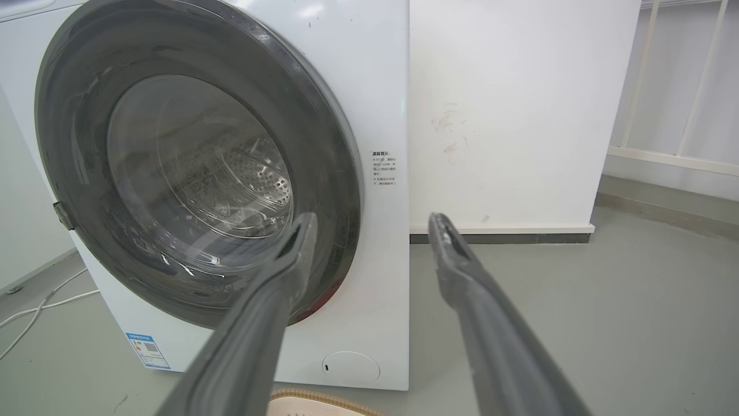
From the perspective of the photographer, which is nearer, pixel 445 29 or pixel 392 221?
pixel 392 221

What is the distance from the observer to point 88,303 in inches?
38.25

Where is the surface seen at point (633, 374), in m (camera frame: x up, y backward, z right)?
(-0.378, -0.603, 0.596)

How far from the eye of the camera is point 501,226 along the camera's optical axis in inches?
41.65

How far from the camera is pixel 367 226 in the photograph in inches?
16.53

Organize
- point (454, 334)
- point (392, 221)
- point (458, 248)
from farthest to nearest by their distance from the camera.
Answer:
1. point (454, 334)
2. point (392, 221)
3. point (458, 248)

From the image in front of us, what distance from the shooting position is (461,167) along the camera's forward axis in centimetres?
99.1

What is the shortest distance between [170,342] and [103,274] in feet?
0.660

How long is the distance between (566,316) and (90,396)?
1.237 meters

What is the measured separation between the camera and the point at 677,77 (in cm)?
95.2

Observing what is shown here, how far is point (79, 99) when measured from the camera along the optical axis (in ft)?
1.205

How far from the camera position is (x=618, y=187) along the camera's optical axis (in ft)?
4.020

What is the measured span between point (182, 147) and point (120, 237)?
187 mm

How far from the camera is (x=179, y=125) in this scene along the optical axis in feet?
1.384

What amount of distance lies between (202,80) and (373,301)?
1.337 ft

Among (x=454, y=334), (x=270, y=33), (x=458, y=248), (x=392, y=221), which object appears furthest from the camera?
(x=454, y=334)

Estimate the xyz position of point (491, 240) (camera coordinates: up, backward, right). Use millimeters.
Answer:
(-135, -1090, 477)

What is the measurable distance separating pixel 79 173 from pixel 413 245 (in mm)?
982

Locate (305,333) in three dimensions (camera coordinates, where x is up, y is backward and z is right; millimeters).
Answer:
(-247, -546, -118)

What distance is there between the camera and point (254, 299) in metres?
0.074

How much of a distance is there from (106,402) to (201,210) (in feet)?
1.907

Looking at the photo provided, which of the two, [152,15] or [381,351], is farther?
[381,351]

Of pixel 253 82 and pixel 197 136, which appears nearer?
pixel 253 82
